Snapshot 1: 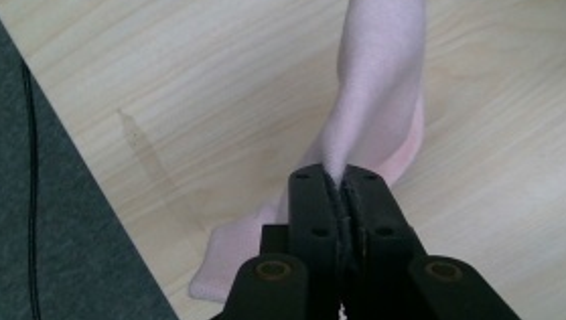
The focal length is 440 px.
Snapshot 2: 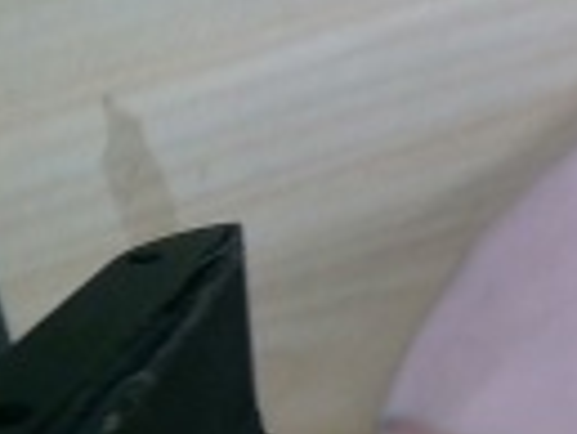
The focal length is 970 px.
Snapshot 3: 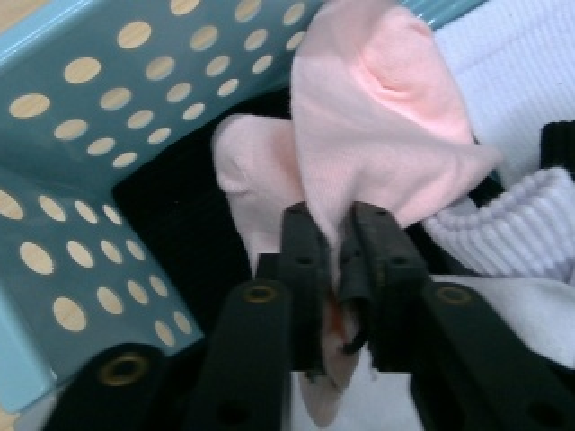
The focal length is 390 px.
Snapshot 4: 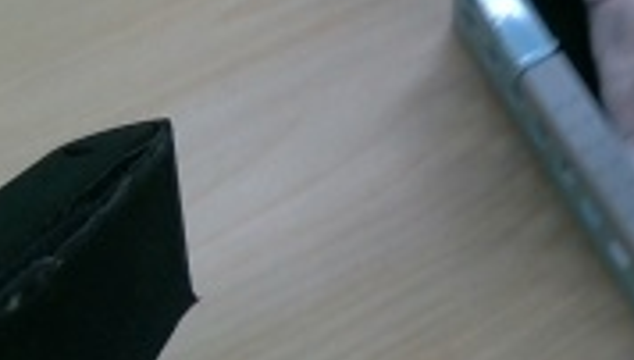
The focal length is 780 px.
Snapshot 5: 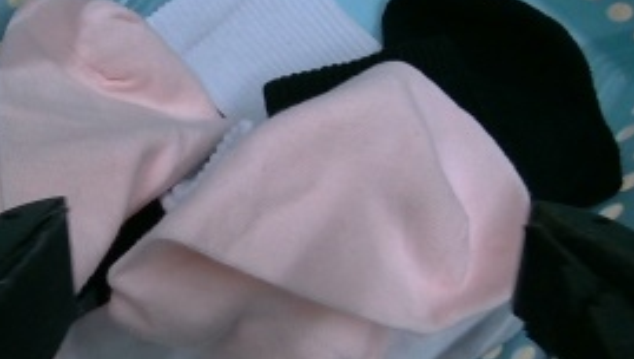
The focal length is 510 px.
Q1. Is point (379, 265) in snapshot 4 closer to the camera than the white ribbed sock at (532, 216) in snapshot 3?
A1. nope

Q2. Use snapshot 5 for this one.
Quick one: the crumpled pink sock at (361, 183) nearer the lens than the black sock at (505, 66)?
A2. yep

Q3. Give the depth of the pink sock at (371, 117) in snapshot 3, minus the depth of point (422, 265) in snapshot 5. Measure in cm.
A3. -3.4 centimeters

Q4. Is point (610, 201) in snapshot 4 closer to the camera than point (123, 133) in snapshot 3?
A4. nope

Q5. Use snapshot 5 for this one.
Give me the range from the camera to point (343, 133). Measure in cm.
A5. 14.1 centimeters

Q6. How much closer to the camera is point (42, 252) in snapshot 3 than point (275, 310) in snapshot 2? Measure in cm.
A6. 9.8 centimeters

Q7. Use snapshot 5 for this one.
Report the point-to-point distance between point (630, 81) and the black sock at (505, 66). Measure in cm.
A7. 7.3 centimeters

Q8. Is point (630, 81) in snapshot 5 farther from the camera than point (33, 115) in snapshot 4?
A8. nope

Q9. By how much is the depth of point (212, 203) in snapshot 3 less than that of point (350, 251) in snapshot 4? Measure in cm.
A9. 10.9 centimeters

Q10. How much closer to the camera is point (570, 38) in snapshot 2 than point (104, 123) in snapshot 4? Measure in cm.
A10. 9.1 centimeters

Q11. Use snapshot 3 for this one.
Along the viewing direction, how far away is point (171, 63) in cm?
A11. 11.3 centimeters

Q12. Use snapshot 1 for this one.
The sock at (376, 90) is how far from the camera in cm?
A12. 13.2 centimeters

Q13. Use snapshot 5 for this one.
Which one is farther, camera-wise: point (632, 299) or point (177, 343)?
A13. point (177, 343)

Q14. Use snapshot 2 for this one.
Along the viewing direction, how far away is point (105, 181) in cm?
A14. 20.3 centimeters

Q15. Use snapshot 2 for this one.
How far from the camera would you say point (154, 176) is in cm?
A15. 20.1 centimeters

